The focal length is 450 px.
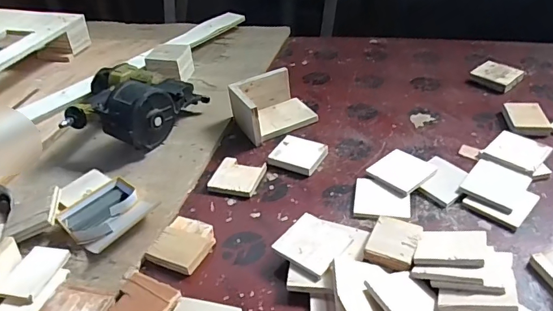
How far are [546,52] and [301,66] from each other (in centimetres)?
58.7

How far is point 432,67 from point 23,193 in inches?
36.77

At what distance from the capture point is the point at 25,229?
2.336 ft

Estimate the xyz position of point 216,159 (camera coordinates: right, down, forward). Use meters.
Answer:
(-0.118, 0.008, 0.876)

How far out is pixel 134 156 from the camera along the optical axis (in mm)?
905

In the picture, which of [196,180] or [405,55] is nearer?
[196,180]

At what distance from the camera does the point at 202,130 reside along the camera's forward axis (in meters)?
0.94

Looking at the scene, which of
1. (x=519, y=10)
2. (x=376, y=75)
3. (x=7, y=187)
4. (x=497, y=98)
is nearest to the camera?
(x=7, y=187)

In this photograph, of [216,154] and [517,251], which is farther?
[216,154]

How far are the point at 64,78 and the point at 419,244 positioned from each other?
0.93 metres

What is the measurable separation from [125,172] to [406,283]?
0.55 metres

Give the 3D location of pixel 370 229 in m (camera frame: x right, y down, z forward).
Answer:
(0.146, 0.116, 0.696)

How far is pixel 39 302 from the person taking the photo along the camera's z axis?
24.58 inches

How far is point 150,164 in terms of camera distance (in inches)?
34.41

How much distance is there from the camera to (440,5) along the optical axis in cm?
215.6

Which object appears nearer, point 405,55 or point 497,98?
point 497,98

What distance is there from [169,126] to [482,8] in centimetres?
176.7

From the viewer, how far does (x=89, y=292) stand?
63.2cm

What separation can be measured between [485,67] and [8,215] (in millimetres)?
1014

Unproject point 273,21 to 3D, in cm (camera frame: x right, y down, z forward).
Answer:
(-1.2, -65.4, 216.9)

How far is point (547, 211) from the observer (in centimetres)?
70.7

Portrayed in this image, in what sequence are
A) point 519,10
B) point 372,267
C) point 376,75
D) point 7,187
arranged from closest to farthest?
point 372,267, point 7,187, point 376,75, point 519,10

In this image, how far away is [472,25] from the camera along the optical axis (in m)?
2.14
